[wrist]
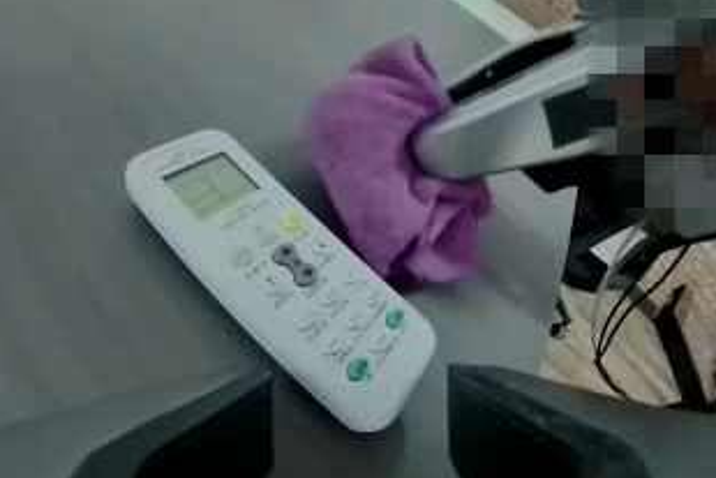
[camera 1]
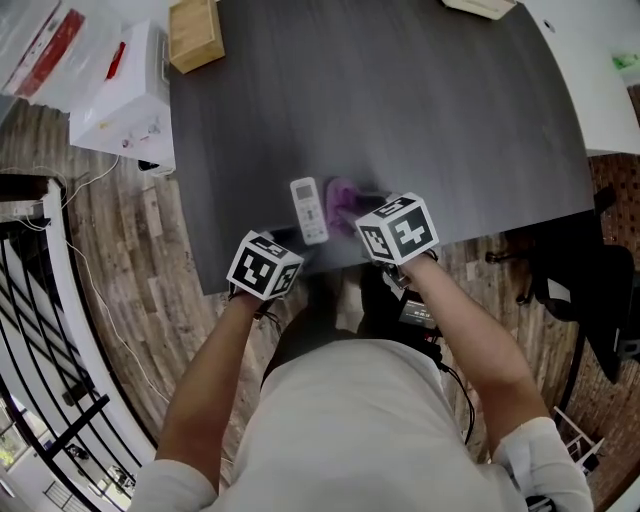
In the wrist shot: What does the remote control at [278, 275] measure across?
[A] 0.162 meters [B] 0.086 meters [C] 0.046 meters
C
